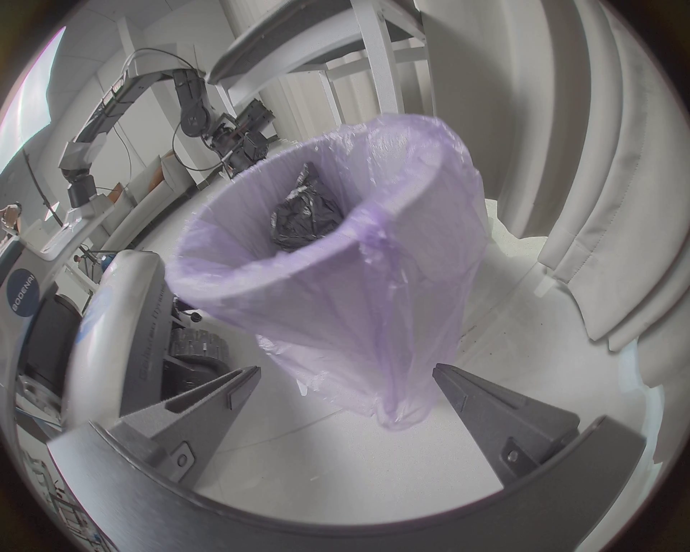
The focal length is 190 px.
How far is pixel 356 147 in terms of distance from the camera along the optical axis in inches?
6.74

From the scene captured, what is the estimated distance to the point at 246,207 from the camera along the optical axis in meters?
0.205

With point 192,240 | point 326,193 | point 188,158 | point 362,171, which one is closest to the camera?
point 192,240

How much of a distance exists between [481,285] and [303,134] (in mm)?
1483

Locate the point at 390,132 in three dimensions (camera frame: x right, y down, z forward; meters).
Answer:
(0.040, -0.125, 0.135)

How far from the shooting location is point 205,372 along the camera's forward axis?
23.3cm

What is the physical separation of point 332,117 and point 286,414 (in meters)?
1.153

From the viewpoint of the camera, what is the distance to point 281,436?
221mm

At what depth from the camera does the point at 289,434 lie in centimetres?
22.2

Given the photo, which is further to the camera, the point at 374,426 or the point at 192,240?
the point at 374,426

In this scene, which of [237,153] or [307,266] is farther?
[237,153]

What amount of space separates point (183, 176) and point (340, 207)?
8.005 ft

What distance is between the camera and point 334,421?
0.222 meters

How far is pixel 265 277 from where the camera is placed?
0.214 feet

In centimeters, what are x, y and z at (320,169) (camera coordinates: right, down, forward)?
(-3.0, -13.2, 20.9)

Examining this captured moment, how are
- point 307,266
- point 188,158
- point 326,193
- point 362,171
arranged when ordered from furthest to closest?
point 188,158
point 326,193
point 362,171
point 307,266

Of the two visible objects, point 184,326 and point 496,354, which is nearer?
point 496,354

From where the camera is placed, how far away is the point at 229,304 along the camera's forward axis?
2.63 inches

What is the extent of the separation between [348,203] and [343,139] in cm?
7.5

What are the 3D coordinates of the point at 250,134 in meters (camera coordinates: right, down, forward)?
(-0.152, -0.231, 0.236)

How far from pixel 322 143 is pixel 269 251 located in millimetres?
148

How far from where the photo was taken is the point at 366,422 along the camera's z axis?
0.211 meters
